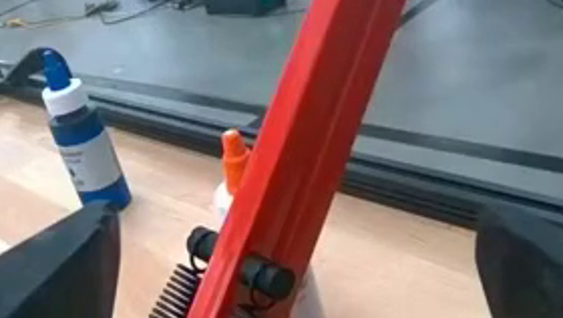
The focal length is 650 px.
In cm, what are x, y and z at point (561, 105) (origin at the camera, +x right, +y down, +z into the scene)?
(89.3, -17.2, 212.7)

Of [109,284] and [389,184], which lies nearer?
[109,284]

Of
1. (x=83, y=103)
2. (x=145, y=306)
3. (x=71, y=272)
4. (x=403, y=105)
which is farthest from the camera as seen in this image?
(x=403, y=105)

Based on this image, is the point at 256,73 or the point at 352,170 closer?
the point at 352,170

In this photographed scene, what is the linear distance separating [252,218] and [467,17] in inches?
117.58

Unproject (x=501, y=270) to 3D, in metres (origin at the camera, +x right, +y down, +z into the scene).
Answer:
(0.033, 0.017, 0.100)

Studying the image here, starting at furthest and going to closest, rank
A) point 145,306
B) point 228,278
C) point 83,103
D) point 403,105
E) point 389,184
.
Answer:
1. point 403,105
2. point 83,103
3. point 389,184
4. point 145,306
5. point 228,278

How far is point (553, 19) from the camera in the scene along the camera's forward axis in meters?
2.694

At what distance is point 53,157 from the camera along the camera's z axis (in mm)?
560

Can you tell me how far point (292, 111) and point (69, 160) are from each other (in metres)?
0.346

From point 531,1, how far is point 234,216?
308.1 centimetres

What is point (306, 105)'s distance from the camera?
119 millimetres

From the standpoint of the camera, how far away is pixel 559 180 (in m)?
1.805

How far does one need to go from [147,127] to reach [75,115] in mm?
138

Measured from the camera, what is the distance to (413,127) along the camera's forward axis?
221.0 centimetres

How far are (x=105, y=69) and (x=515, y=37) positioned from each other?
193.9 cm

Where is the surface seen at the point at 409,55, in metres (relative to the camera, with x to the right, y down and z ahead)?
(0.521, -0.428, 2.703)

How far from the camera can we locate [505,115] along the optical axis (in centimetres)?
214.3

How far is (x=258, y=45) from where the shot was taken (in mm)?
3137

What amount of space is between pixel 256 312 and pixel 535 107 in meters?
2.197

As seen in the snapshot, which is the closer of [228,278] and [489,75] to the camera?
[228,278]

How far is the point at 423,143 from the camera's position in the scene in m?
2.095

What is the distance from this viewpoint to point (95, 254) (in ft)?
0.301
